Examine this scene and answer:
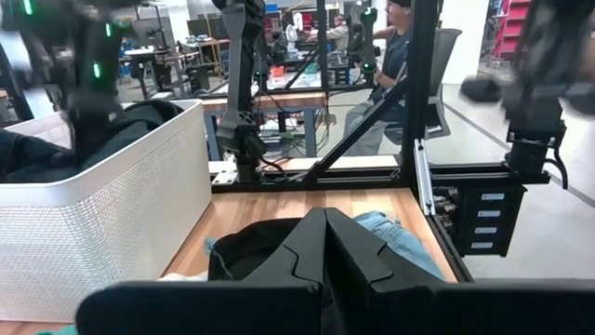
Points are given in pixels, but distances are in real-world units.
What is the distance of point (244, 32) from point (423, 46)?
340 millimetres

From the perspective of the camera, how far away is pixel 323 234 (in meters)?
0.08

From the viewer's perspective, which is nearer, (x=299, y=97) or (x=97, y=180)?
(x=97, y=180)

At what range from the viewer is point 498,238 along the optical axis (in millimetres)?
691

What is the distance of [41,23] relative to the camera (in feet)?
1.15

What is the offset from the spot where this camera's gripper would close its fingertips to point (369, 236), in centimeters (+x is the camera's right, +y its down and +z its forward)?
(0.8, -0.2, -3.0)

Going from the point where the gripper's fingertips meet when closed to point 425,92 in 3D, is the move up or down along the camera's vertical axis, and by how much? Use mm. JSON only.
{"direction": "up", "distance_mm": 172}

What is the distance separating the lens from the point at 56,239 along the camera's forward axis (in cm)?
34.2

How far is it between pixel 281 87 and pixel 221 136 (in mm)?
1343

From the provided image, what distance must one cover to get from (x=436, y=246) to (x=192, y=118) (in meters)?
0.49

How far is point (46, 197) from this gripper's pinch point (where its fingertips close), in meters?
0.34

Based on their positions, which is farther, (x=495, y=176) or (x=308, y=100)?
(x=308, y=100)

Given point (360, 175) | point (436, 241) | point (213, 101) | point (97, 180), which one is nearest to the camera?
point (97, 180)

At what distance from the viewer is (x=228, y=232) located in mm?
580

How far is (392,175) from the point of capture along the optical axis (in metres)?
0.69

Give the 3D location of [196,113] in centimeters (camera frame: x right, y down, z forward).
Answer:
(-20.0, -10.9, 58.5)

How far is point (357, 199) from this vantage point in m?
0.65

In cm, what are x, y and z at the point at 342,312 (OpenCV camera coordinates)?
(1.1, 3.8, 8.0)

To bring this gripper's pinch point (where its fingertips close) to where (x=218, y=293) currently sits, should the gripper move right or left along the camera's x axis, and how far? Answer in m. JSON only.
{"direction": "left", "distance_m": 0.019}

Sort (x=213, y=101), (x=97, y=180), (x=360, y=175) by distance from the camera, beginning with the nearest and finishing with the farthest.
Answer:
(x=97, y=180)
(x=360, y=175)
(x=213, y=101)

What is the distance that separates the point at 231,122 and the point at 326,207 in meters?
0.27

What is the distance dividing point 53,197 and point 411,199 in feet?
1.93

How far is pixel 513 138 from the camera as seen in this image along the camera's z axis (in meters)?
0.65

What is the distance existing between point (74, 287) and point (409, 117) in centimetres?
61.9

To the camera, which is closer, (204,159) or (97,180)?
(97,180)

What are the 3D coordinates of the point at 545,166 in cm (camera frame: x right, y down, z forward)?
(53.4, -0.9, 64.7)

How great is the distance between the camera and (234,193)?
0.72 metres
